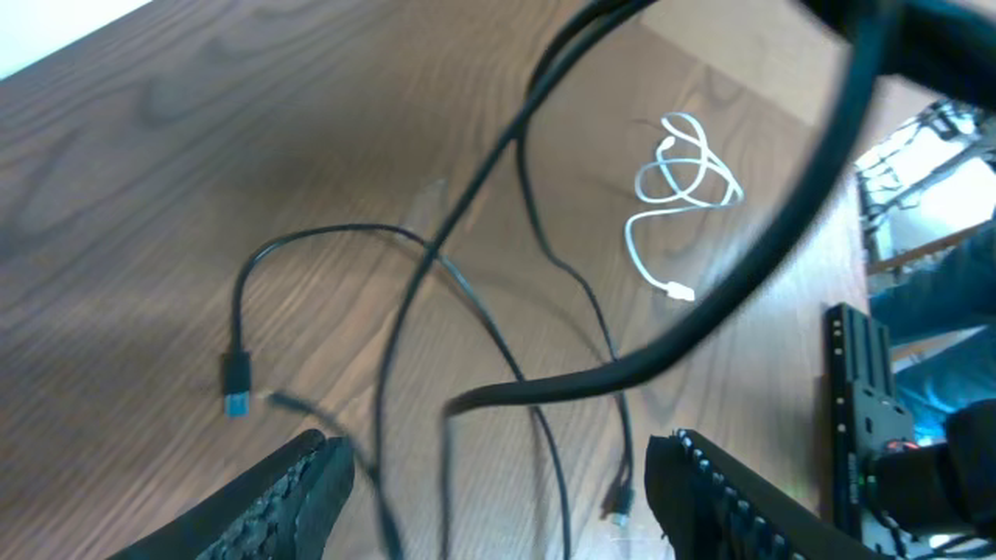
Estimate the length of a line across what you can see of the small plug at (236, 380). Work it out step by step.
Physical size ~ 4.0 cm
Opposite edges: (236, 352), (236, 416)
Size in pixels = 416 - 352 = 64 px
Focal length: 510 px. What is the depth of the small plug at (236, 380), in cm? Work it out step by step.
Distance from the camera = focal length * physical size / size in pixels = 510 * 4.0 / 64 = 31.9 cm
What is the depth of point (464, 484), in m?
0.337
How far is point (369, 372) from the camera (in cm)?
35.3
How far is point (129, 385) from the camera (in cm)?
30.0
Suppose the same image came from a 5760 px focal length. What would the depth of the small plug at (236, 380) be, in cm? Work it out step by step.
Distance from the camera = focal length * physical size / size in pixels = 5760 * 4.0 / 64 = 360.0 cm
